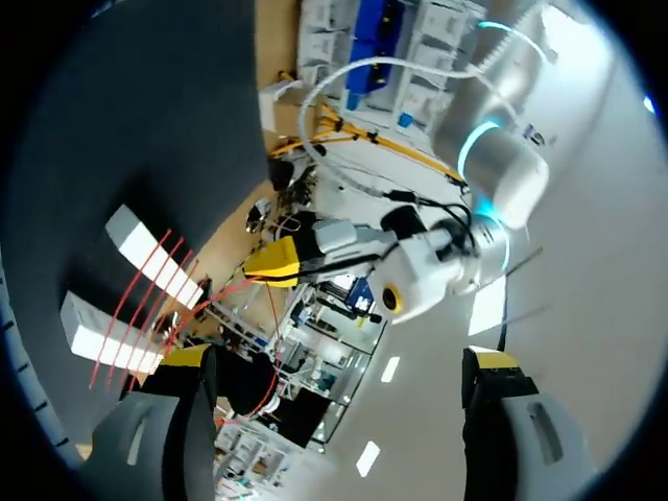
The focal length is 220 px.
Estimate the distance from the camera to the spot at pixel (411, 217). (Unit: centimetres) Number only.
22.7
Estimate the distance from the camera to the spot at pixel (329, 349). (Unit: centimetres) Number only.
567.7
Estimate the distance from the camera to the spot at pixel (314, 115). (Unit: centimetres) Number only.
122.7
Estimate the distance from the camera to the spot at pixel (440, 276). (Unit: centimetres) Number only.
17.9
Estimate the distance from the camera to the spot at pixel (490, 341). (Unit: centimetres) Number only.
167.0
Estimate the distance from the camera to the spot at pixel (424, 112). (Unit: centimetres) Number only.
115.3
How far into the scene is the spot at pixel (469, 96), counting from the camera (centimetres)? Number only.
18.8
